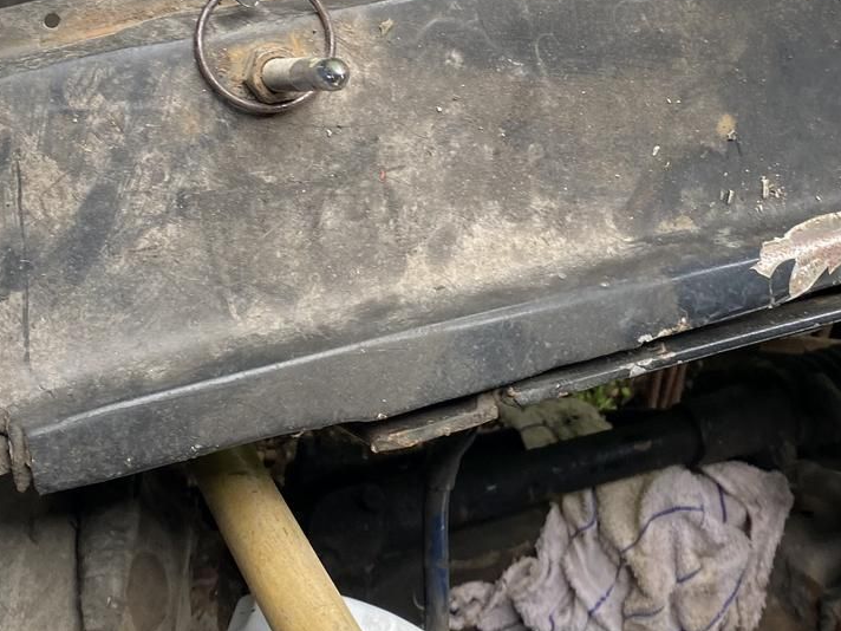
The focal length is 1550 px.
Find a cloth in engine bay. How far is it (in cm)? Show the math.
Location: (640, 568)
Endpoints: (455, 630), (788, 512)
Size in the image = √((788 - 455)² + (630 - 512)²) = 353 px
Actual size ≈ 18.4 cm
Depth = focal length · actual size / size in the image = 1550 · 18.4 / 353 = 80.8 cm
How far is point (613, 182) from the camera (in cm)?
54.7
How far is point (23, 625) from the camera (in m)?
0.55
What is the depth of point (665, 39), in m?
0.56
